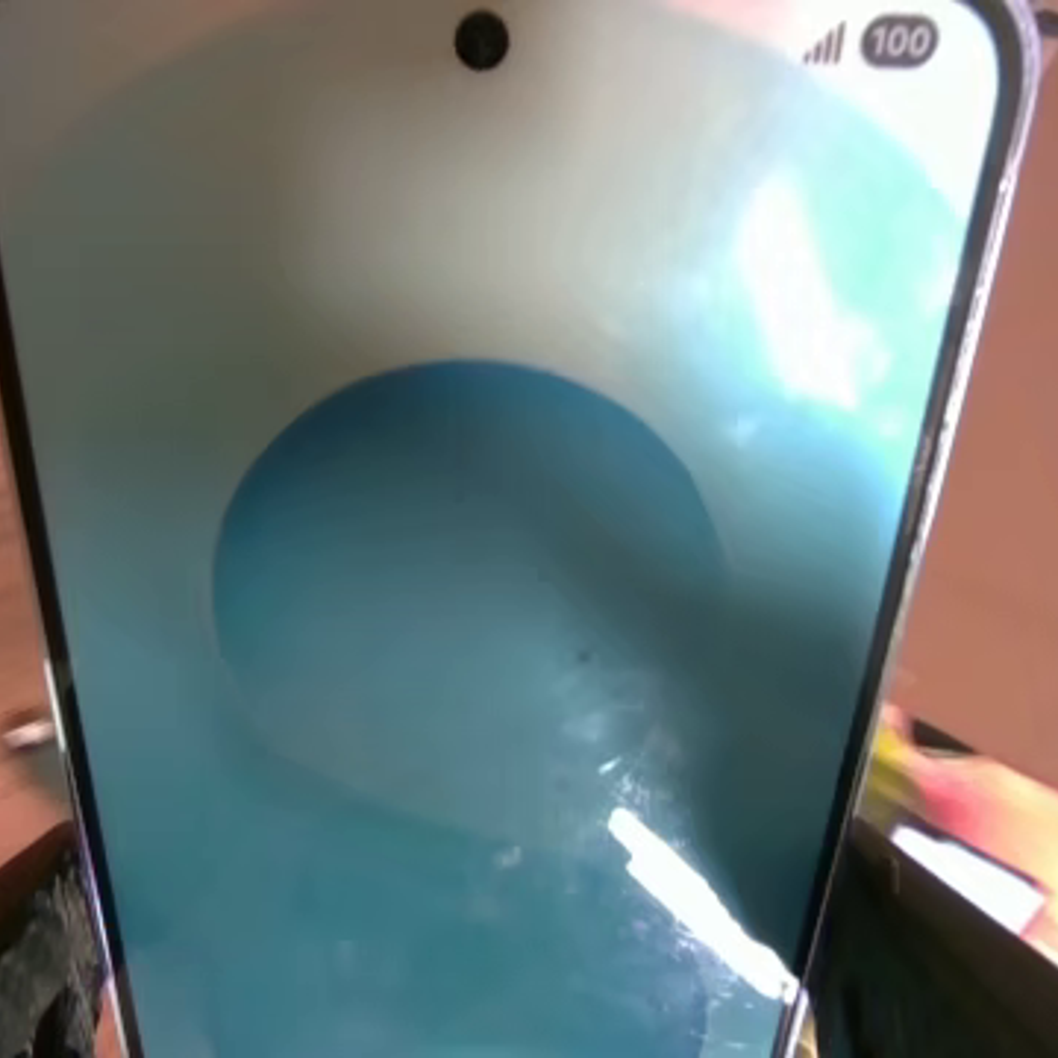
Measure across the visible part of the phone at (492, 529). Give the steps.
Real size ≈ 7.5 cm
Endpoints: (24, 529), (924, 529)
Size in the image = 924 - 24 = 900 px
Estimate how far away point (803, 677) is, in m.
0.083
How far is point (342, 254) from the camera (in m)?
0.072
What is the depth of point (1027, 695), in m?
0.776
